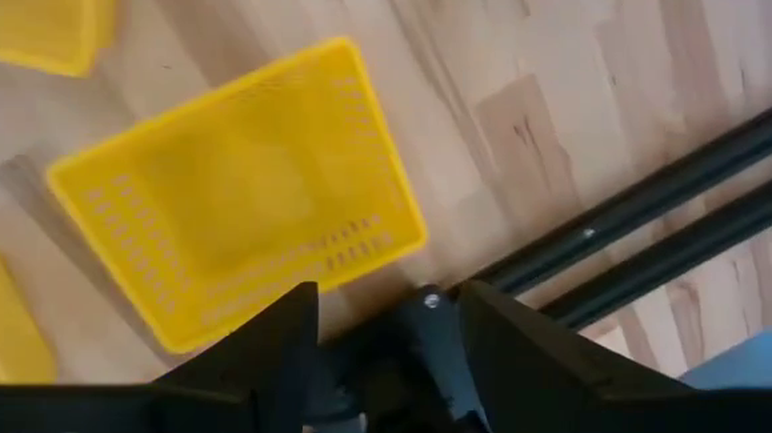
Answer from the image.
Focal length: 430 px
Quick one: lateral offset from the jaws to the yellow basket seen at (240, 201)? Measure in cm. left by 8.1 centimeters
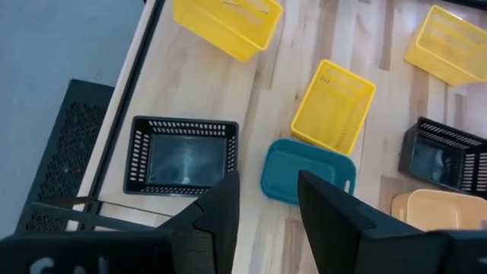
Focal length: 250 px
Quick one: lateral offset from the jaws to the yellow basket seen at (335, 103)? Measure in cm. right by 17.2 centimeters
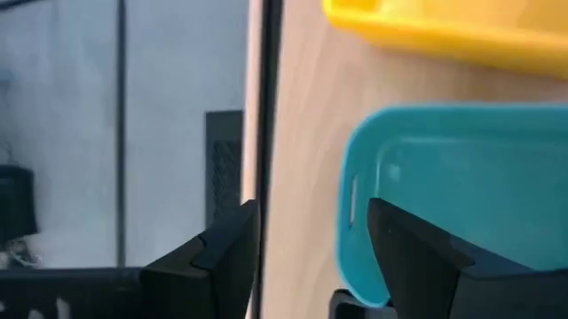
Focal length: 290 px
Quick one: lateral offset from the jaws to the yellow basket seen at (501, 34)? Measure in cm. right by 8.4 centimeters
